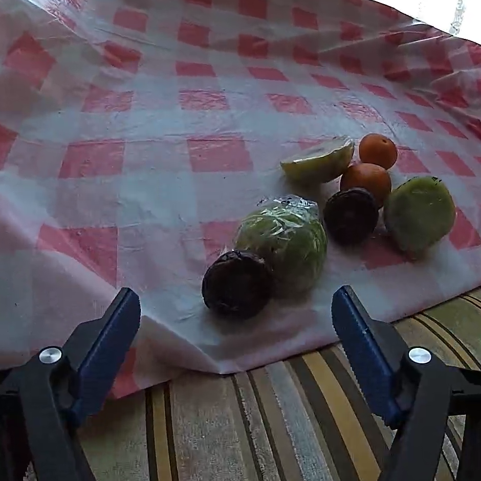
is the dark round fruit seen at (236, 286) thinner than 20 millimetres across
(yes/no)
Answer: no
Okay, the striped cushion seen at (287, 424) versus the dark round fruit seen at (236, 286): which one's closer to the camera?
Answer: the striped cushion
Find the distance between the striped cushion seen at (287, 424) and the plastic-wrapped green fruit seen at (281, 243). A rough figure will do.
Answer: 100 millimetres
Which has the larger depth value, the red-checked tabletop seen at (133, 103) or the plastic-wrapped green fruit seen at (281, 243)?
Answer: the red-checked tabletop
Please determine how far apart the dark round fruit seen at (236, 286) and the red-checked tabletop seen at (133, 103) are. A rough figure will do.
Answer: 262 millimetres
